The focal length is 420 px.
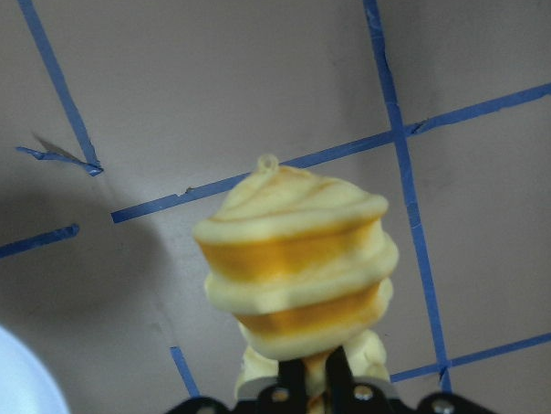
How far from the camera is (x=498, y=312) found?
1.328 feet

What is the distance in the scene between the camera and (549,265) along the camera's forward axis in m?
0.391

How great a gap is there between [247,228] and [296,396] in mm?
50

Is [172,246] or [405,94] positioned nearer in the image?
[405,94]

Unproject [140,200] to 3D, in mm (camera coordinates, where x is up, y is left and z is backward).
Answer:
(5, 113, -358)

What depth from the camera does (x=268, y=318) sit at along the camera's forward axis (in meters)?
0.131

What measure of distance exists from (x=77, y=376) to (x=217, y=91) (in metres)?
0.305

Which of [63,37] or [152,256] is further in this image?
[152,256]

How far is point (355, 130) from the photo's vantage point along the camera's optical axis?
0.346 metres

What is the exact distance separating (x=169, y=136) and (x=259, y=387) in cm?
25.8

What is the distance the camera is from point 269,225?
133 mm

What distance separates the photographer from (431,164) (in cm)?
35.6

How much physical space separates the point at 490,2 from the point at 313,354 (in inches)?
12.25

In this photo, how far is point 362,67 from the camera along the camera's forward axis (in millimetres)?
330

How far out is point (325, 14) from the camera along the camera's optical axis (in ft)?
1.041

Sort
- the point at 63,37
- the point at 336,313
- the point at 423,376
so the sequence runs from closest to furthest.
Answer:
the point at 336,313
the point at 63,37
the point at 423,376

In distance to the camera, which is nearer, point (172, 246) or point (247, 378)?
point (247, 378)

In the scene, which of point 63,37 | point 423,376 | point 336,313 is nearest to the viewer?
point 336,313

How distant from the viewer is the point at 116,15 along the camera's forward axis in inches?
12.34

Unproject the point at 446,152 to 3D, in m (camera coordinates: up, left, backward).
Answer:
(0.046, -0.143, -0.354)

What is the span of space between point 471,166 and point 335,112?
4.96 inches

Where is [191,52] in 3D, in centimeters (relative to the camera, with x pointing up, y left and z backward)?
(11.7, 6.4, -32.3)

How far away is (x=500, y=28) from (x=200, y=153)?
0.253m
